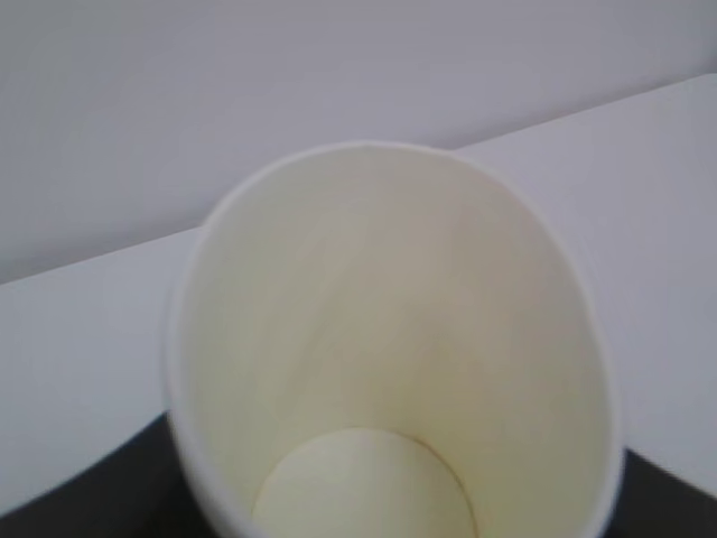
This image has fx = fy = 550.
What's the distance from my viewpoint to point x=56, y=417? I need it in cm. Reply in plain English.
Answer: Measured from the camera, point x=56, y=417 is 26 centimeters away.
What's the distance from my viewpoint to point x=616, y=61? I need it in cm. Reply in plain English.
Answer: Measured from the camera, point x=616, y=61 is 52 centimeters away.
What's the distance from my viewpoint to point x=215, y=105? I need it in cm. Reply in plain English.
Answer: Measured from the camera, point x=215, y=105 is 36 centimeters away.
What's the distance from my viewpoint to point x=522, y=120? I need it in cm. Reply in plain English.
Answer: Measured from the camera, point x=522, y=120 is 51 centimeters away.
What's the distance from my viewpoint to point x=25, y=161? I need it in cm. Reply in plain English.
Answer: Measured from the camera, point x=25, y=161 is 32 centimeters away.
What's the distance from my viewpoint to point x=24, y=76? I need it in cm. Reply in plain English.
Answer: Measured from the camera, point x=24, y=76 is 30 centimeters away.
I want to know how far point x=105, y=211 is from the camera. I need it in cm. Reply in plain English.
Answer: The camera sees point x=105, y=211 at a depth of 37 centimeters.
